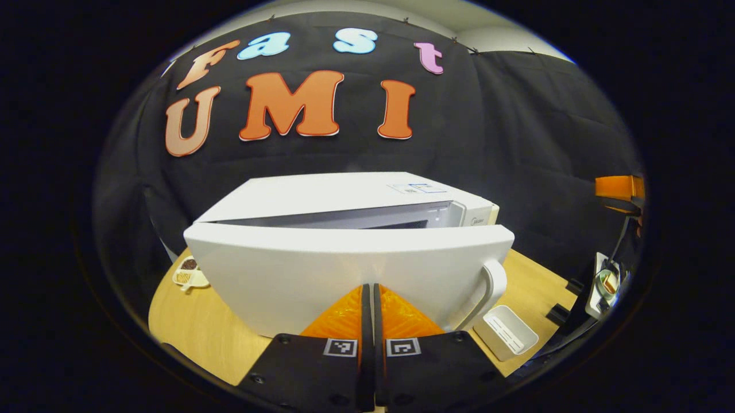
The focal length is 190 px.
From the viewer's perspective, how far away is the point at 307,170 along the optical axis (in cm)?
62.7

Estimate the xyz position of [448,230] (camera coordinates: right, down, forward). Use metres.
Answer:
(0.069, 0.019, 0.146)

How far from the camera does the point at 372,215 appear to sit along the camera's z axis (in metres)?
0.208

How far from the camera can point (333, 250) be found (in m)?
0.120

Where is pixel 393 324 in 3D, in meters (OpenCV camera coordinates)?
(0.015, 0.076, 0.089)

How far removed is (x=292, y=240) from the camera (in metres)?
0.124

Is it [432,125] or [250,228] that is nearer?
[250,228]

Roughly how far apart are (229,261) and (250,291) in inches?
1.62

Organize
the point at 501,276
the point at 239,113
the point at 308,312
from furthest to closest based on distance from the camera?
the point at 239,113
the point at 308,312
the point at 501,276

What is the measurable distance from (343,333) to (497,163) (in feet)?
3.622

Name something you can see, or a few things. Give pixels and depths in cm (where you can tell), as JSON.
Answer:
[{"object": "door", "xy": [344, 269], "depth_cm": 12.7}, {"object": "handle", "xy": [493, 287]}]

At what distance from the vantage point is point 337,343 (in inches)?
2.57

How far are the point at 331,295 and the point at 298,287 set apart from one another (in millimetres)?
29

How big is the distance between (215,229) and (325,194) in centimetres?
15.3

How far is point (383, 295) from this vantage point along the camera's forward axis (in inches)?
4.70

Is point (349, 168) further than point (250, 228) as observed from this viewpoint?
Yes

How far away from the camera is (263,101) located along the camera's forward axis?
463 mm

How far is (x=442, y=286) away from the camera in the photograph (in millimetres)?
143
